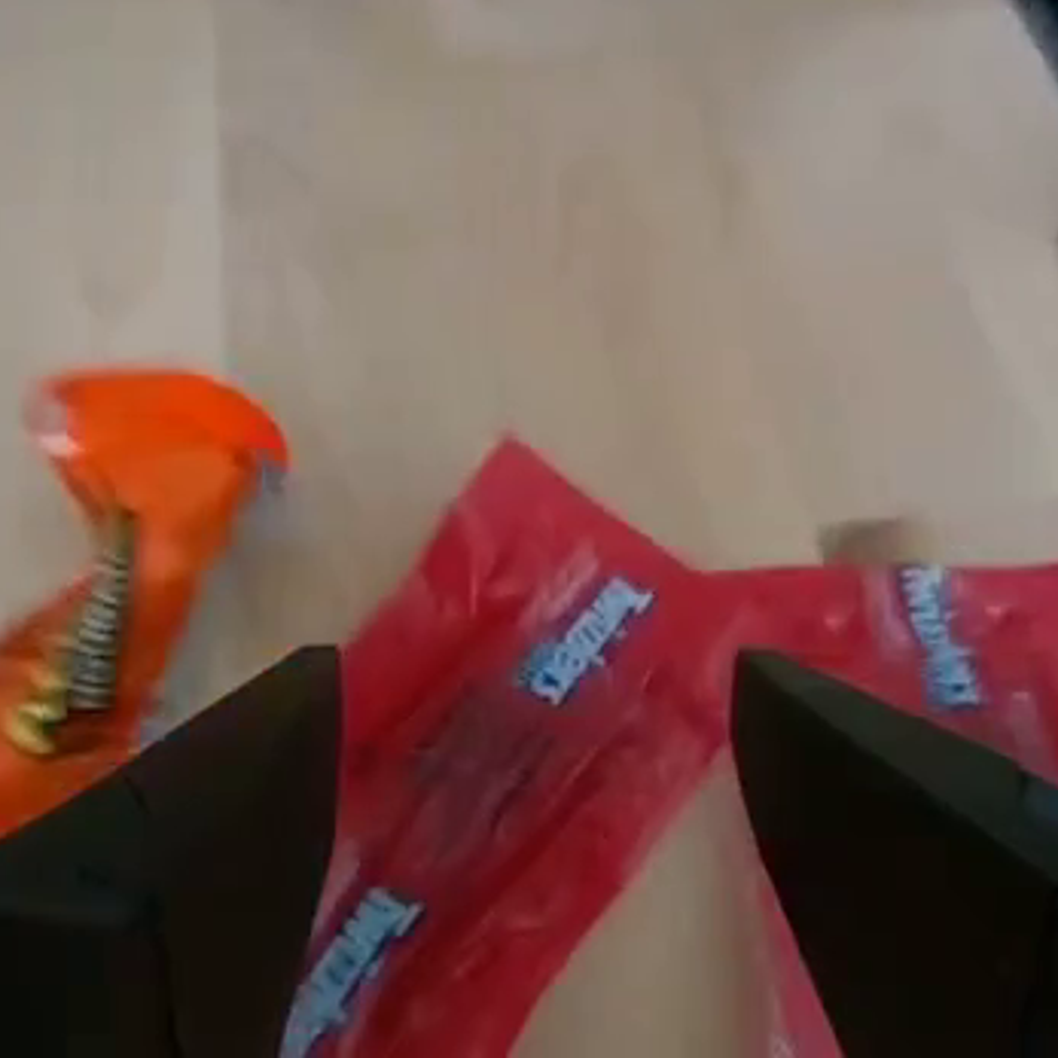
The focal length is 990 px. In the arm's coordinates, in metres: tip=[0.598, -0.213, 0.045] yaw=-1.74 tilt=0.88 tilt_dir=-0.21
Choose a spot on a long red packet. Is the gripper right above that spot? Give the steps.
Long red packet: pixel (489, 766)
Where the gripper would land: (527, 776)
Gap right in the picture ≈ -0.005 m
Gap up in the picture ≈ 0.001 m
Picture right, in the arm's axes = (cos(yaw), sin(yaw)) = (cos(-1.74), sin(-1.74)) = (-0.168, -0.986)
Picture up, in the arm's axes = (-sin(yaw), cos(yaw)) = (0.986, -0.168)
Move = gap right * picture right + gap up * picture up = -0.005 * (-0.168, -0.986) + 0.001 * (0.986, -0.168) = (0.002, 0.005) m
Target = tip + move = (0.598, -0.213) + (0.002, 0.005) = (0.600, -0.208) m
Distance to move = sqrt(0.002^2 + 0.005^2) = 0.005 m
Lined up (within 0.02 m)? 0.005 < 0.02, so yes
